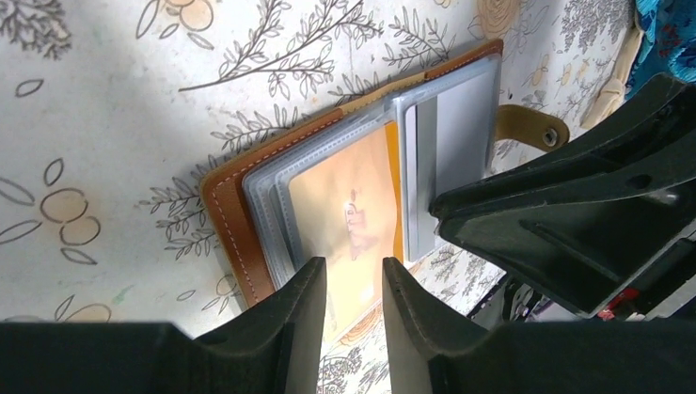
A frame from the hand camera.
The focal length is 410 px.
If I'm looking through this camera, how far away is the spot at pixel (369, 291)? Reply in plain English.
As far as I can tell, the spot at pixel (369, 291) is 189 millimetres from the camera.
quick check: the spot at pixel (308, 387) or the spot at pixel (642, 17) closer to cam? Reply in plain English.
Between the spot at pixel (308, 387) and the spot at pixel (642, 17), the one that comes first in depth is the spot at pixel (308, 387).
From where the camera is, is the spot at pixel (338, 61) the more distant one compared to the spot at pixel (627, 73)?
No
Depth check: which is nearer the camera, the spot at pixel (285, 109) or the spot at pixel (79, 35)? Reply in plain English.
Weighing the spot at pixel (285, 109) against the spot at pixel (79, 35) for camera distance, the nearer is the spot at pixel (79, 35).
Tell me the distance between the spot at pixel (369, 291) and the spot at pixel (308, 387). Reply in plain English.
The Euclidean distance from the spot at pixel (369, 291) to the spot at pixel (308, 387) measures 95 millimetres.
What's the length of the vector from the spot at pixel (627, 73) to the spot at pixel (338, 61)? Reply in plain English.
The actual distance between the spot at pixel (627, 73) and the spot at pixel (338, 61) is close to 319 millimetres.
